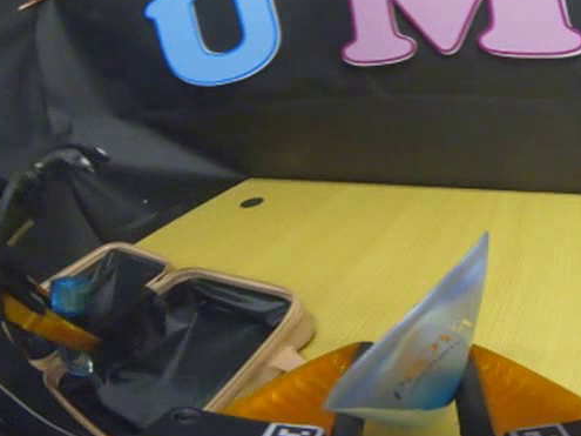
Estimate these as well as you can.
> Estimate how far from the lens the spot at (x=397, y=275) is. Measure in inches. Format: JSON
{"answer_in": 17.9}
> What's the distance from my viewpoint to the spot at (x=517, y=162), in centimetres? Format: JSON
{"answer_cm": 50.9}
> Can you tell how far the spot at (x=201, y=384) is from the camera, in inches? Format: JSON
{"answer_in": 13.8}
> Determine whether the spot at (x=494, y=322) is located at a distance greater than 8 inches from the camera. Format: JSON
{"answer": true}
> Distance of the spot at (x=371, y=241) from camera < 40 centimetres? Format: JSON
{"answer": false}
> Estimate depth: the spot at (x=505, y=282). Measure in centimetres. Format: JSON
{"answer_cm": 37.3}
